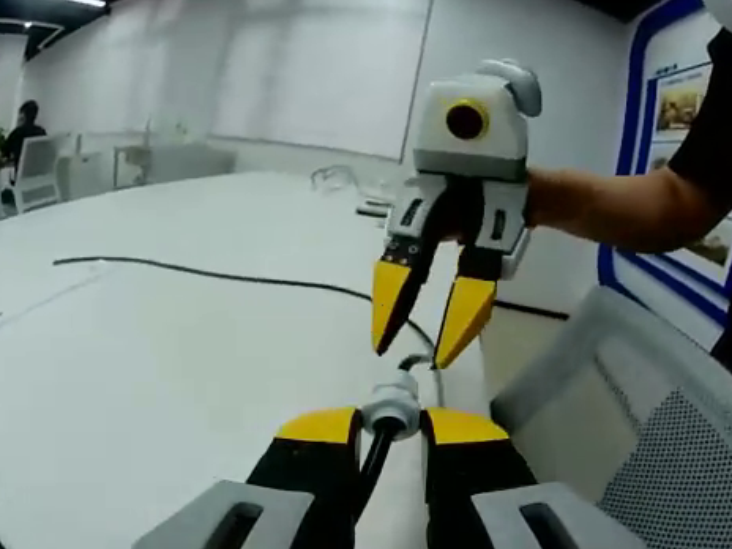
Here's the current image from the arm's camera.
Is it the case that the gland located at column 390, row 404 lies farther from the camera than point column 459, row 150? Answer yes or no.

No

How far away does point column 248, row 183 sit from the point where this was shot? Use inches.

54.7 inches

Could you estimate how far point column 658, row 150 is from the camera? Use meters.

1.234 meters

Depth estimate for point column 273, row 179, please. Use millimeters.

1612 millimeters

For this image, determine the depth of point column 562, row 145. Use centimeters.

196.4 centimeters

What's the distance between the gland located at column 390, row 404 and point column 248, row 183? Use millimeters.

1455 millimeters

